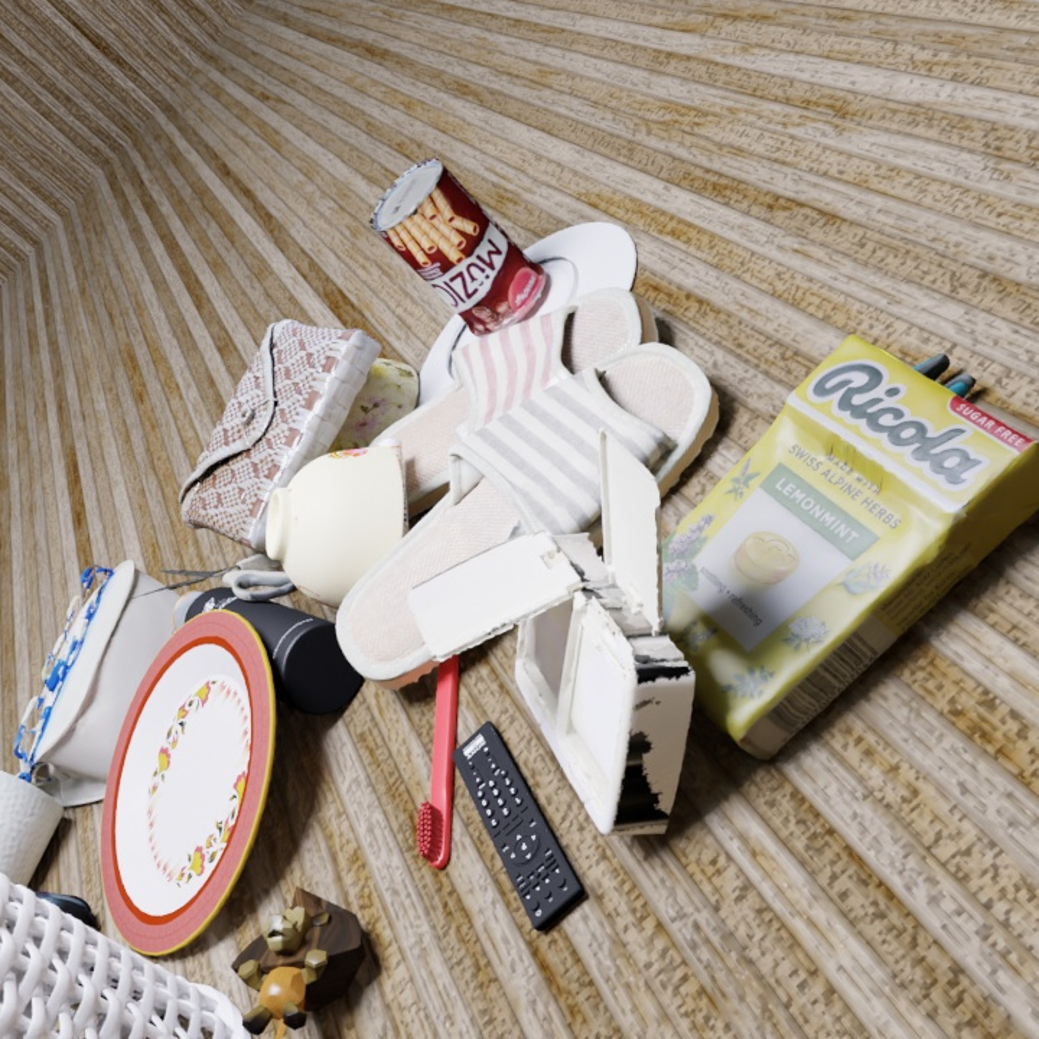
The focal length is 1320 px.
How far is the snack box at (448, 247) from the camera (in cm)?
97.4
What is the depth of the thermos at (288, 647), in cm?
95.3
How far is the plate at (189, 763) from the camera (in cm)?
88.9
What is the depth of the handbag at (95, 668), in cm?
109.1
